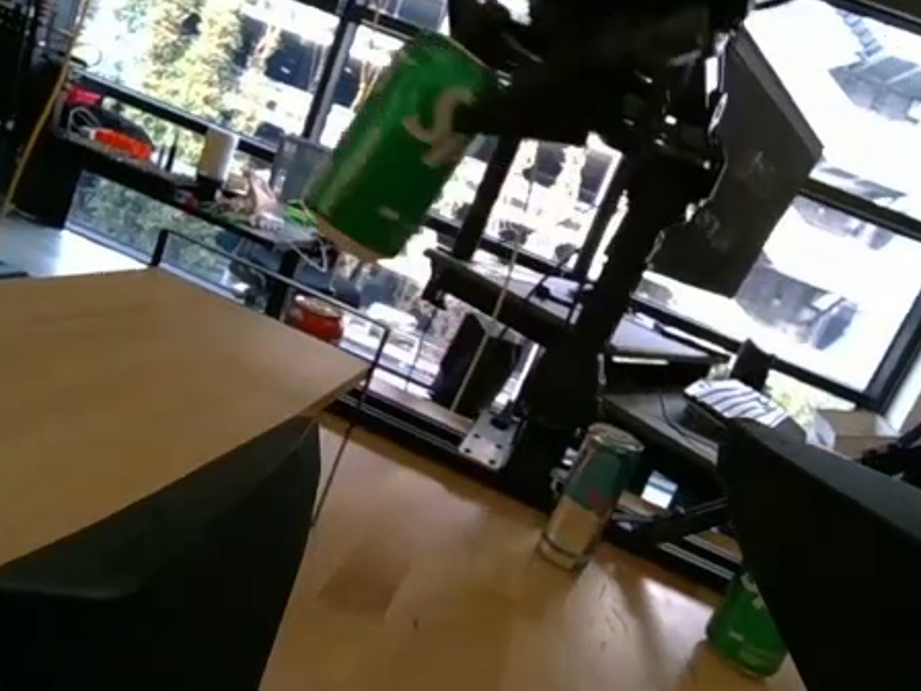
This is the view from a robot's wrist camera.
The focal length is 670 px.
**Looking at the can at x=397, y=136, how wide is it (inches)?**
Approximately 2.4 inches.

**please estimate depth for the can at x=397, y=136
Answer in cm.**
Approximately 35.0 centimeters.

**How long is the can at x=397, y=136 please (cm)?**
Approximately 12.6 centimeters.

